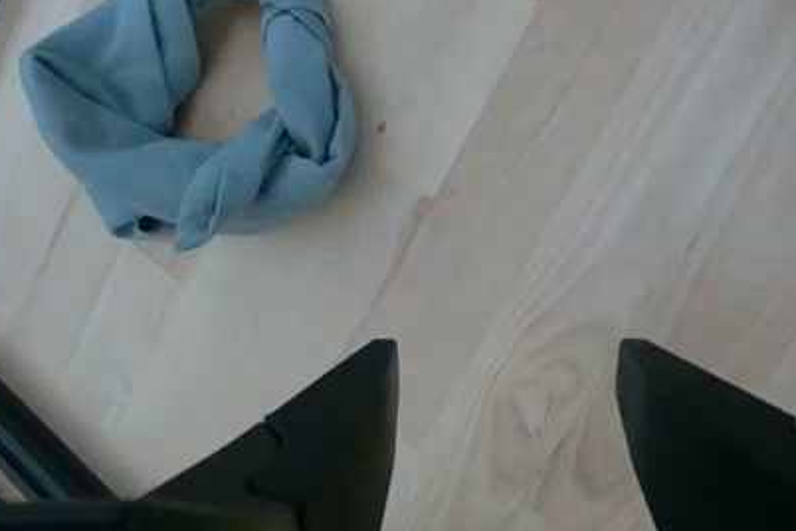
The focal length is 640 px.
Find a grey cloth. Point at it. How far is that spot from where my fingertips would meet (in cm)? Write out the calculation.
Where the fingertips would meet: pixel (513, 374), depth ≈ 11.0 cm
Grey cloth: pixel (107, 70), depth ≈ 29.6 cm
Ahead = object depth - fingertip depth = 29.6 - 11.0 = 18.6 cm
Right of the fingertips ≈ -17.1 cm
Down from the fingertips ≈ -10.8 cm
Distance = √(ahead² + right² + down²) = √(18.6² + (-17.1)² + (-10.8)²) = 27.5 cm
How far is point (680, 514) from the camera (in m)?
0.083
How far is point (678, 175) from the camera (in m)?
0.231
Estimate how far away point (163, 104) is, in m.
0.298
